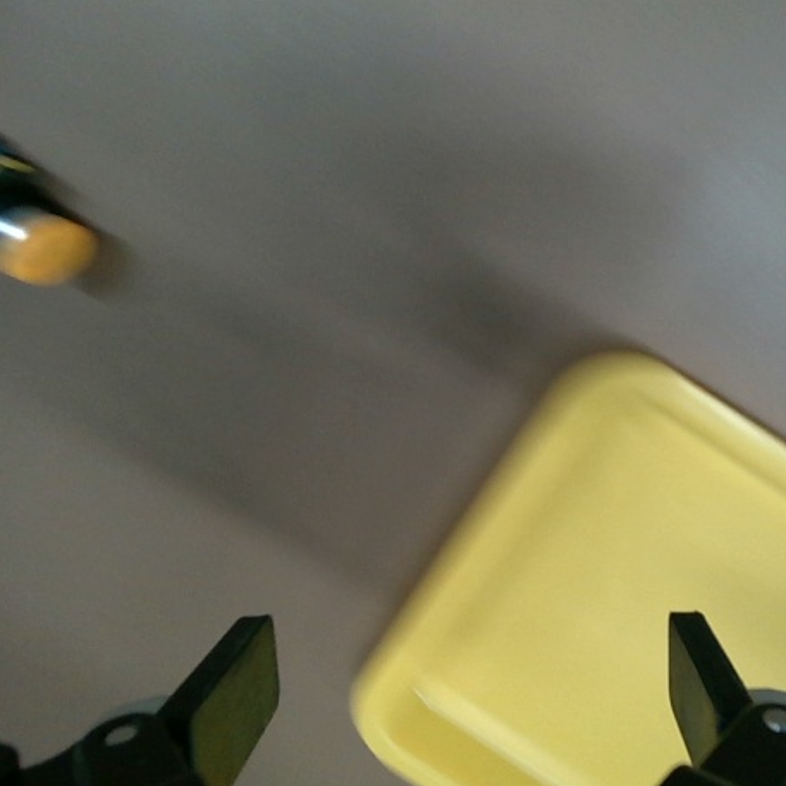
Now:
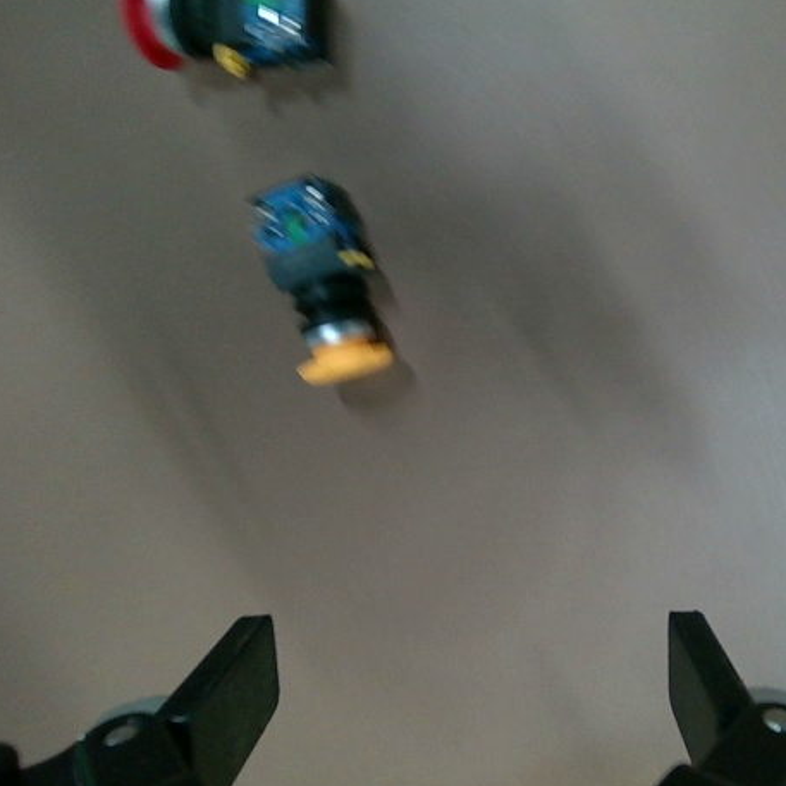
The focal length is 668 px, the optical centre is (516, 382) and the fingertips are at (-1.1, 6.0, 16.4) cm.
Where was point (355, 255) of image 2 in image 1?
[0, 161]
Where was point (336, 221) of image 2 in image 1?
out of view
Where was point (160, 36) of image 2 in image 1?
out of view
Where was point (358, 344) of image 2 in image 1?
[47, 233]
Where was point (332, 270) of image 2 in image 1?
out of view
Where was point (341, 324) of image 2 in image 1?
[9, 214]
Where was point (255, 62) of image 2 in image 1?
out of view
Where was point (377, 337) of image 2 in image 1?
[68, 223]
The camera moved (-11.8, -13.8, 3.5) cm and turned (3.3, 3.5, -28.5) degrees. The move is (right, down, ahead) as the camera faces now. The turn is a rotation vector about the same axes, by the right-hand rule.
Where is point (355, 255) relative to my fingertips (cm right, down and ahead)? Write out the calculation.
In image 1: (0, 161)
Lens distortion: small
Without the rotation = (0, 161) rotated by (-3.3, -3.5, 28.5) degrees = (114, -38)
Disparity in y = -38 - 255 = -293 px
Pixels from centre = -38 - 382 = -420 px
Depth = (focal length * move down - pixels from centre * move ahead) / disparity = (668 * (-13.8) - (-420) * 3.5) / (-293) = (-9218.4 - (-1470)) / (-293) = -7748.4 / (-293) = 26.4 cm
Right of the camera = (x - centre x) * depth / focal length = (355 - 516) * 26.4 / 668 = -6.4 cm
Down from the camera = (y - centre y) * depth / focal length = (255 - 382) * 26.4 / 668 = -5.0 cm
Offset = (right, down, depth) - fingertips = (-6.4, -5.0, 26.4) - (-1.1, 6.0, 16.4) = (-5.3, -11.0, 10.0) cm
Is that point where the fingertips would close? no
